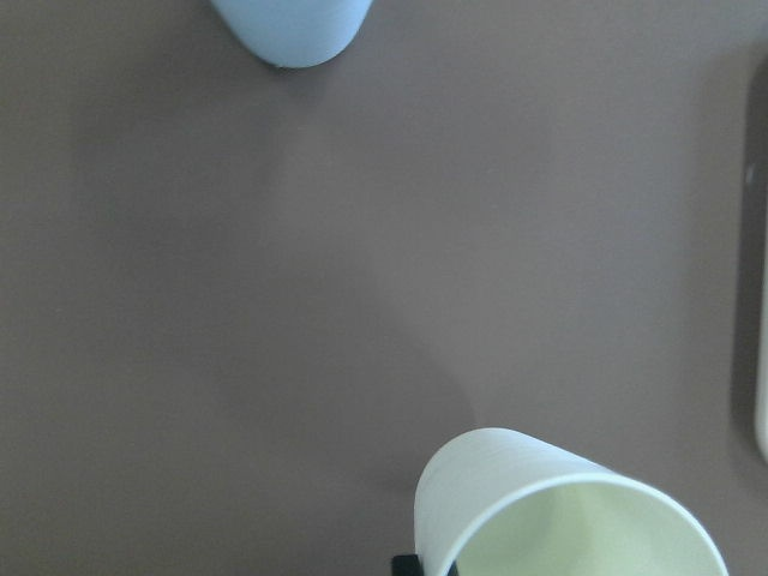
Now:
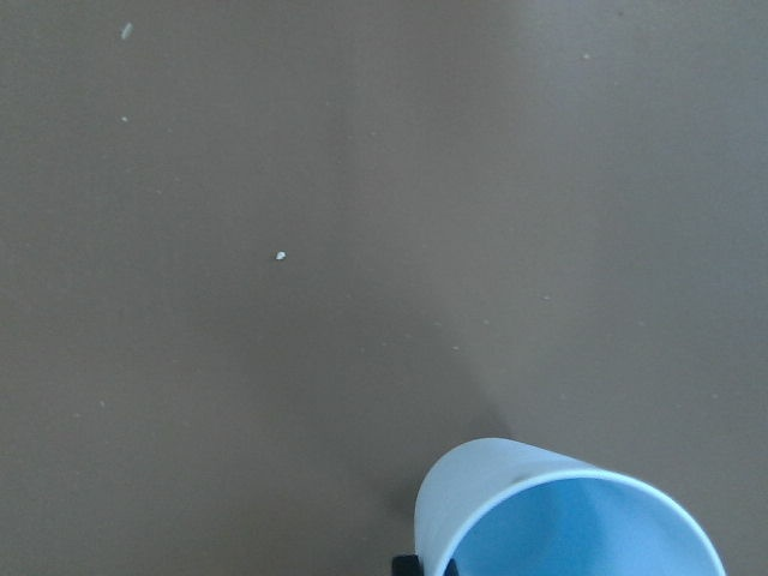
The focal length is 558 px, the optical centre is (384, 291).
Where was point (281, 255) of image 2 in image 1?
out of view
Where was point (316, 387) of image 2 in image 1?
out of view
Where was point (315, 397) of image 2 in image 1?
out of view
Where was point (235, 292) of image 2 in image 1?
out of view
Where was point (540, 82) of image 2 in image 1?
out of view
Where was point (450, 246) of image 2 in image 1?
out of view
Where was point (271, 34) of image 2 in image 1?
out of view
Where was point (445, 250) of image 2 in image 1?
out of view
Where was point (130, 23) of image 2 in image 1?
out of view
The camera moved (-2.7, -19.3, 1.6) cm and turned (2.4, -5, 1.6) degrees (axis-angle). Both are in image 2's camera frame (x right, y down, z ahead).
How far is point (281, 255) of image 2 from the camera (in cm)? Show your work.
In image 1: out of view, so can't triangulate
Depth by eye ≈ 22.9 cm
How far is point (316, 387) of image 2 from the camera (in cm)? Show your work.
In image 1: out of view, so can't triangulate
Depth by eye ≈ 22.8 cm
